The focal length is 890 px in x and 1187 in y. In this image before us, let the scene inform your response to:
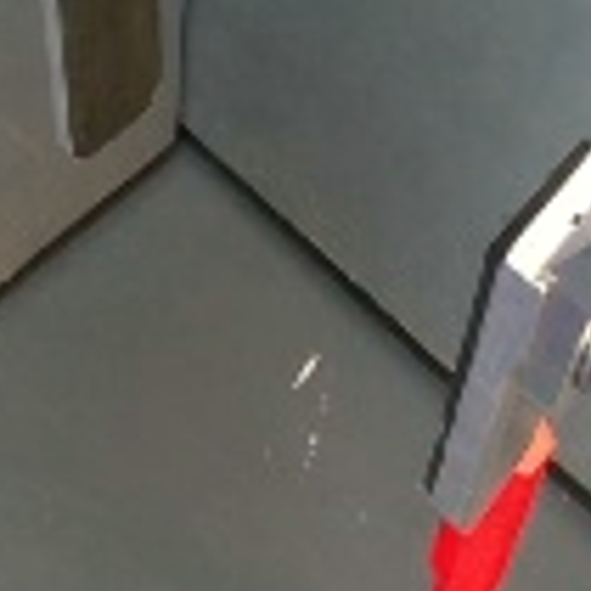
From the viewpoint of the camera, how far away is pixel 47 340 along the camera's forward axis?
37.7 centimetres

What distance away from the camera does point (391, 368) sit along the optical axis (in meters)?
0.384

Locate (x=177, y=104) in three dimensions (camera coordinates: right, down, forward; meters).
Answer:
(-0.060, -0.071, 0.448)

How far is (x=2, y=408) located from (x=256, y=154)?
151 mm

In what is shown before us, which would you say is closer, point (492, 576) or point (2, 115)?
point (492, 576)

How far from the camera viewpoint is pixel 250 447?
1.167 feet

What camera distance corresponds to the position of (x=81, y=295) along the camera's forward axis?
39.3cm

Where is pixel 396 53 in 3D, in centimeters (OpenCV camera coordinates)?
(4.3, -7.7, 40.0)

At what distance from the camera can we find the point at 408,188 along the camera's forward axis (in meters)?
0.393

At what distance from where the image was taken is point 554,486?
358mm

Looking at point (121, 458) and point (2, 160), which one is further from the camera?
point (2, 160)

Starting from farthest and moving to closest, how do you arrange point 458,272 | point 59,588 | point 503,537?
point 458,272 > point 59,588 > point 503,537

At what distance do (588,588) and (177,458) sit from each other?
0.530 feet

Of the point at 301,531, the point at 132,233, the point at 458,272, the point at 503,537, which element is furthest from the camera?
the point at 132,233

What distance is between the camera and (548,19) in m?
0.371

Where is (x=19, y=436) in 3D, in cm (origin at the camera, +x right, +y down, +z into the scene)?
(-11.2, 4.3, 34.9)

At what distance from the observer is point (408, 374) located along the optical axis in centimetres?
38.3

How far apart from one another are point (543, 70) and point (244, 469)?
6.63 inches

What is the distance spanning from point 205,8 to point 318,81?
0.234 ft

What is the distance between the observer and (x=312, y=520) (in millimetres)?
339

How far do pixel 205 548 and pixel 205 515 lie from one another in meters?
0.012

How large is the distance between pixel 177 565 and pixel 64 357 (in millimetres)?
93

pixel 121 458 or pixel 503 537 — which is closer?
pixel 503 537
